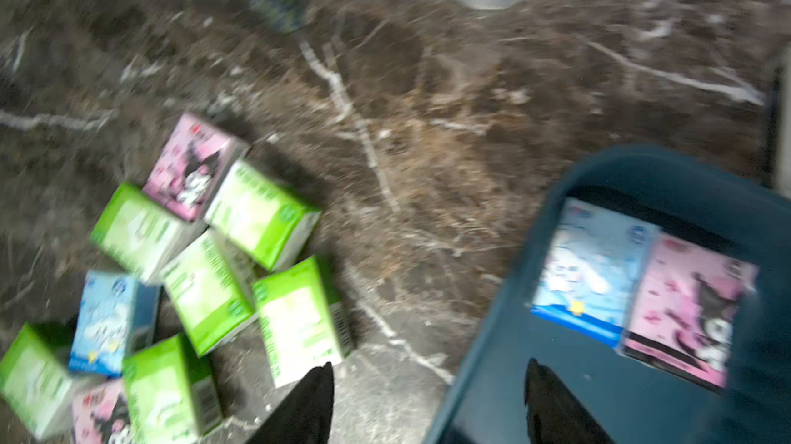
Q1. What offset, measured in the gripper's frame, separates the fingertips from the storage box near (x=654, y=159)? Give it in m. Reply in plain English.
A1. Looks like 0.116 m right, 0.037 m up and 0.088 m forward.

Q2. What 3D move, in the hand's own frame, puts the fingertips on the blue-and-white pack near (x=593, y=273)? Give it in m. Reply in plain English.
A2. In the gripper frame, the offset from the fingertips to the blue-and-white pack near (x=593, y=273) is 0.101 m right, 0.031 m down and 0.087 m forward.

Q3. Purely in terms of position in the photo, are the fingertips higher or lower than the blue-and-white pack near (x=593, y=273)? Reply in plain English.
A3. In the photo, the fingertips appear lower than the blue-and-white pack near (x=593, y=273).

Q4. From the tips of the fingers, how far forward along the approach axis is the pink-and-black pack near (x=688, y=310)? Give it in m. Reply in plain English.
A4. 0.071 m ahead.

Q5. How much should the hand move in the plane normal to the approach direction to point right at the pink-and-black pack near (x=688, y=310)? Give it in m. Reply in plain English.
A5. Aligning the claw with the pink-and-black pack near (x=688, y=310) in gripper coordinates takes 0.151 m right and 0.042 m down.

